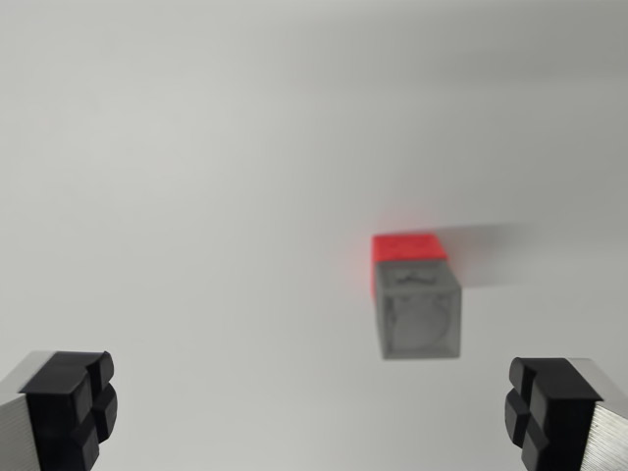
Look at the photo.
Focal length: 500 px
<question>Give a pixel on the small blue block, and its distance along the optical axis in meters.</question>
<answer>Not in view</answer>
<question>What's the as-the-crow-flies distance from the spot at column 326, row 286 to the grey cube @ column 419, row 315, in meters? No need to be exact.</question>
<answer>0.12</answer>
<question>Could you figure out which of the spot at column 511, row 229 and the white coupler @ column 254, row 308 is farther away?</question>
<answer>No white coupler in this image</answer>
